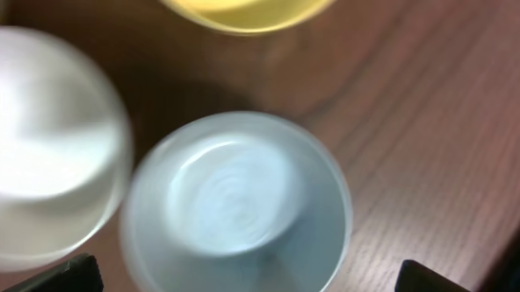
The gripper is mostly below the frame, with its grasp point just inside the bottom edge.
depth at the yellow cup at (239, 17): 0.19 m.
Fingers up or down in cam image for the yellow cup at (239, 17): Up.
